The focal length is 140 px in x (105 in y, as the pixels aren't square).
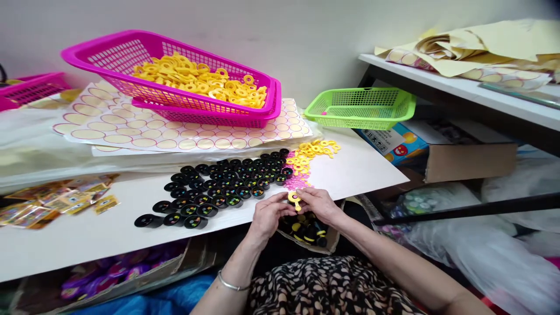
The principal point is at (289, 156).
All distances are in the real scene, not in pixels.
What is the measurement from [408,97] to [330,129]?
11.07 inches

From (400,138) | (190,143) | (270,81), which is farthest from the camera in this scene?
(400,138)

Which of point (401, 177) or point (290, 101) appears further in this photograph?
point (290, 101)

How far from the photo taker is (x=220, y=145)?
381 millimetres

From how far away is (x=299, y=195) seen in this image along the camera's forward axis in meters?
0.320

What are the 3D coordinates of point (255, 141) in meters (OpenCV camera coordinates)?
(-0.098, -0.057, 0.397)

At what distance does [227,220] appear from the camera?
325mm

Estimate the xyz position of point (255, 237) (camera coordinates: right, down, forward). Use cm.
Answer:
(-6.2, 19.3, 24.9)

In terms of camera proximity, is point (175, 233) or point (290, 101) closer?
point (175, 233)

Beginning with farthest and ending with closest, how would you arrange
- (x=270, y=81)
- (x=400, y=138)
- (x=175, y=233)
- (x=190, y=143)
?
(x=400, y=138), (x=270, y=81), (x=190, y=143), (x=175, y=233)

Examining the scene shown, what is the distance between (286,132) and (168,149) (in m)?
0.314

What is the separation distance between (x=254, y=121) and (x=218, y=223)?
34.2cm

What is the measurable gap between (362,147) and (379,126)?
0.110 metres

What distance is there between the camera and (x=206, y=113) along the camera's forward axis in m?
0.340

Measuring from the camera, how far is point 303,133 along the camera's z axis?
0.458 m

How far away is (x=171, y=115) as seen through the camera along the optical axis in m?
0.360

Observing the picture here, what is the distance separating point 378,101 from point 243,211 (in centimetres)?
73.2

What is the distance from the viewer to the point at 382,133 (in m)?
0.591

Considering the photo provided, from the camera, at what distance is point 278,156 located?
432mm

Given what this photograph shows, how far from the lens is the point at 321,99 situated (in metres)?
0.637

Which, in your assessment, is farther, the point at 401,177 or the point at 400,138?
the point at 400,138

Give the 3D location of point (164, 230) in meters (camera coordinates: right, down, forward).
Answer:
(-0.272, 0.214, 0.301)

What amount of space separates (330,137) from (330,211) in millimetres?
388
